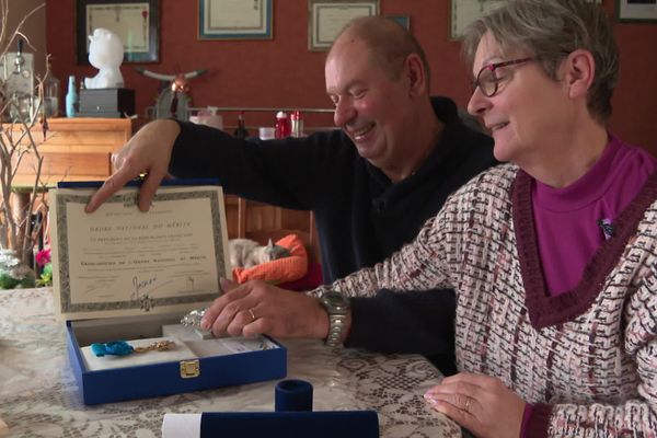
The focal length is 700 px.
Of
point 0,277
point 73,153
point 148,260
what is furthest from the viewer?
point 73,153

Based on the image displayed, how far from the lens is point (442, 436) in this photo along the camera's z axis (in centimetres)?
79

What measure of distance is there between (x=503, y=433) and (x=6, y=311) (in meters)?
0.90

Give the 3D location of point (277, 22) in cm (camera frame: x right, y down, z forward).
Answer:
(-28, -106, 378)

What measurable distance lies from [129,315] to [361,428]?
502 millimetres

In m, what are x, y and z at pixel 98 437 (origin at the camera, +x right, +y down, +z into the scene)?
(-0.24, 0.23, 0.74)

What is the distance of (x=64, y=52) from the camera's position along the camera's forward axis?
3.93 meters

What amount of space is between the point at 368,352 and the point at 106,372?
1.33ft

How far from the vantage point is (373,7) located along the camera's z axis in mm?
3730

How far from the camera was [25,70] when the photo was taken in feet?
10.0

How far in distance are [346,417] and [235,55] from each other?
3.39 meters

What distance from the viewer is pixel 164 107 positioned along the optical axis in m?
3.79

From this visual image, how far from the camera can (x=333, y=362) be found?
101cm

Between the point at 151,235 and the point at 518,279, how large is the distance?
1.83ft

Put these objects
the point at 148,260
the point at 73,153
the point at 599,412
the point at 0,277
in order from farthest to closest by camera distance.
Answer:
the point at 73,153, the point at 0,277, the point at 148,260, the point at 599,412

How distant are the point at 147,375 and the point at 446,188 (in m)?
0.78

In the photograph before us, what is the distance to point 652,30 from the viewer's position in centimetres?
369

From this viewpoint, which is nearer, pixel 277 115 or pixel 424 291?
pixel 424 291

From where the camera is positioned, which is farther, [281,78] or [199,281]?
[281,78]

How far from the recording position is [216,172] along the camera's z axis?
4.99ft

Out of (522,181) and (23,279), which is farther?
(23,279)

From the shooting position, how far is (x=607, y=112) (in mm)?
1037

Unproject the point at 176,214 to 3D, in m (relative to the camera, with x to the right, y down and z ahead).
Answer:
(-0.23, -0.01, 1.08)
